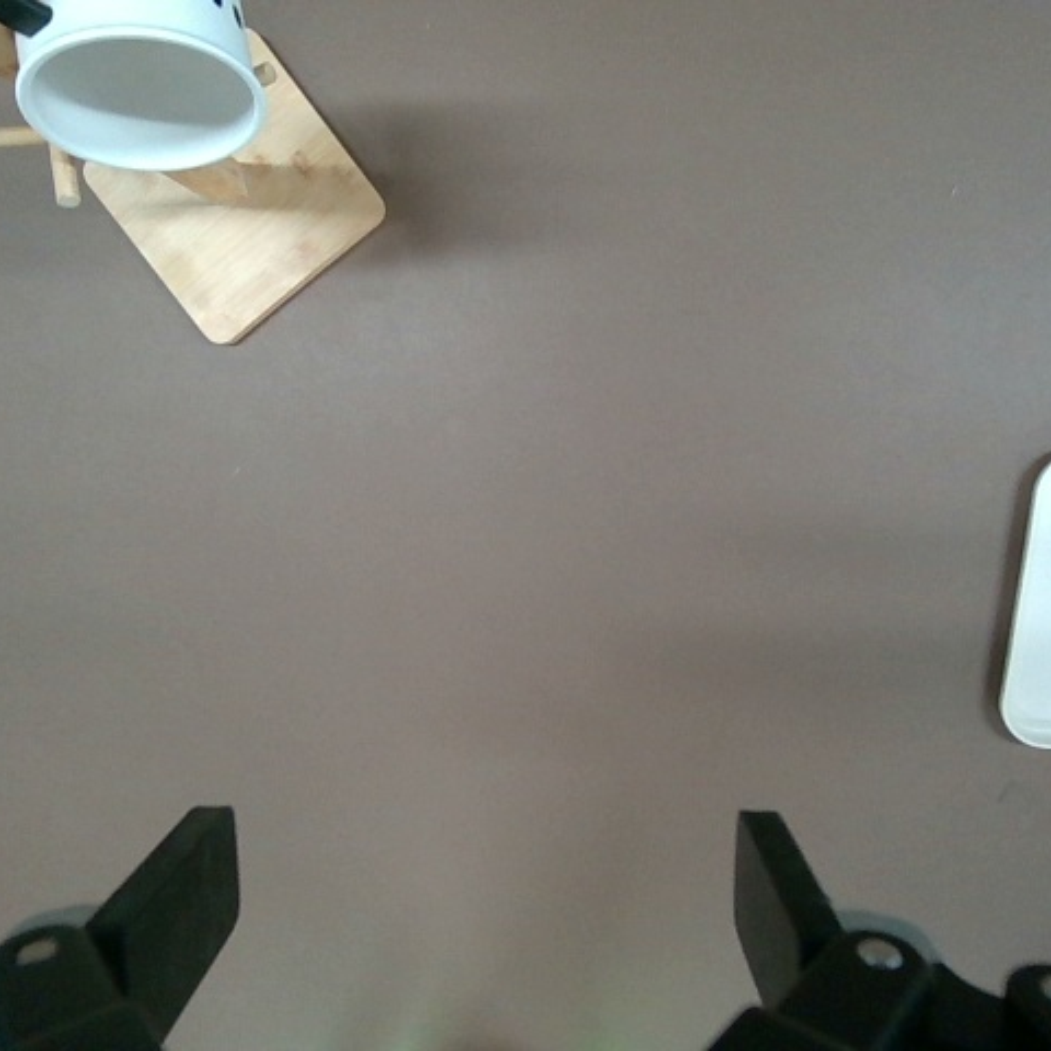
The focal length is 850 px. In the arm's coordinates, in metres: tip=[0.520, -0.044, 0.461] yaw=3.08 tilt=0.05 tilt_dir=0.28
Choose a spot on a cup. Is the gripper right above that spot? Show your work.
Cup: pixel (145, 86)
Going straight down, the gripper lands at: (558, 551)
Error right in the picture ≈ -0.168 m
Error up in the picture ≈ 0.239 m
Picture right, in the arm's axes = (cos(yaw), sin(yaw)) = (cos(3.08), sin(3.08)) = (-0.998, 0.062)
Picture up, in the arm's axes = (-sin(yaw), cos(yaw)) = (-0.062, -0.998)
Move = error right × picture right + error up × picture up = -0.168 × (-0.998, 0.062) + 0.239 × (-0.062, -0.998) = (0.153, -0.249) m
Goal = tip + move = (0.520, -0.044) + (0.153, -0.249) = (0.673, -0.293) m
Length of the move = √(0.153² + (-0.249)²) = 0.292 m
Lined up (within 0.02 m)? 0.292 ≥ 0.02, so no
